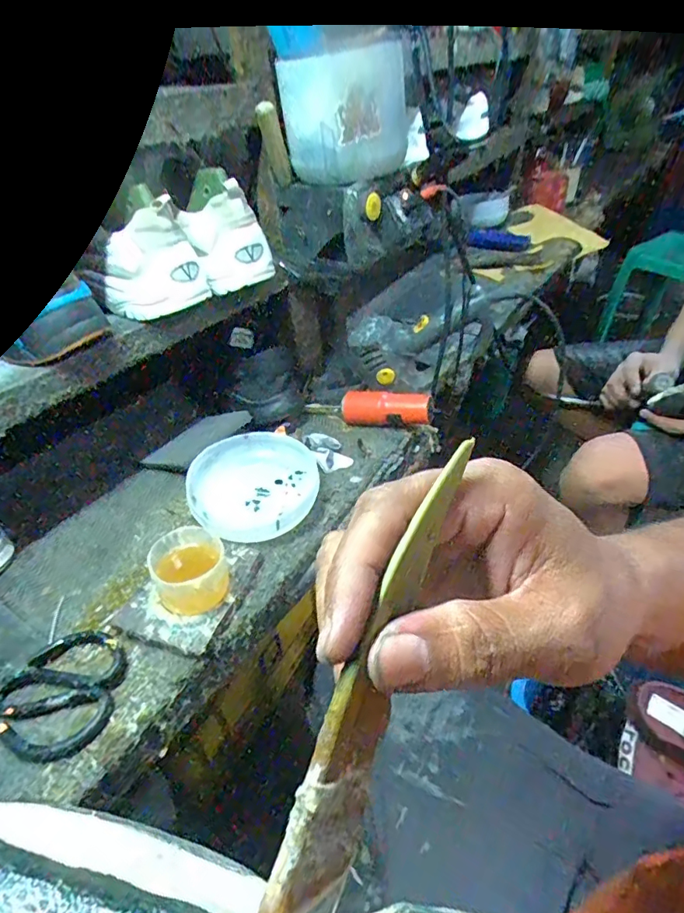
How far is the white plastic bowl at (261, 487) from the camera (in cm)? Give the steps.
Edges: (185, 487), (319, 487)
Real span ≈ 15.6 cm
Span in pixels = 319 - 185 = 134 px
Focal length ≈ 500 px
Depth = focal length · real span / span in pixels = 500 · 15.6 / 134 = 58.2 cm
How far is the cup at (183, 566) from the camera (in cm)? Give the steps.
Edges: (188, 526), (188, 617)
Real span ≈ 8.6 cm
Span in pixels = 617 - 526 = 91 px
Depth = focal length · real span / span in pixels = 500 · 8.6 / 91 = 47.3 cm
